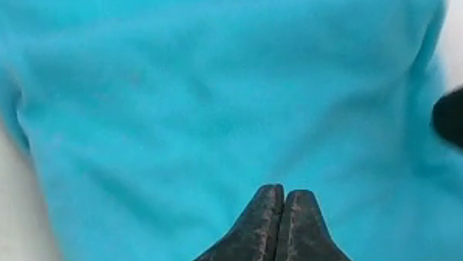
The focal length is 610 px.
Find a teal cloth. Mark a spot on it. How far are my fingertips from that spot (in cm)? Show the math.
Where the fingertips would meet: at (287, 203), depth ≈ 14.9 cm
Teal cloth: at (174, 59), depth ≈ 25.2 cm
Ahead = object depth - fingertip depth = 25.2 - 14.9 = 10.3 cm
Right of the fingertips ≈ -5.0 cm
Down from the fingertips ≈ -4.8 cm
Distance = sqrt(ahead^2 + right^2 + down^2) = sqrt(10.3^2 + (-5.0)^2 + (-4.8)^2) = 12.4 cm
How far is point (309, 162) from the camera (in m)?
0.27
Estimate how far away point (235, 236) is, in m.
0.11
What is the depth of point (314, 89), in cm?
27.1
